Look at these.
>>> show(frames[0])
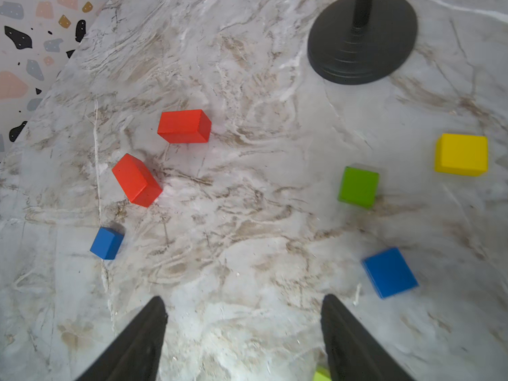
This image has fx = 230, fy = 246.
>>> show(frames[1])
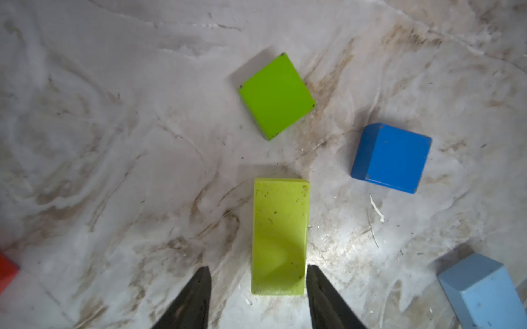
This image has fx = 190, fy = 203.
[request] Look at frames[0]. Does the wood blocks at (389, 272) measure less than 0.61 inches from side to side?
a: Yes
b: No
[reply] b
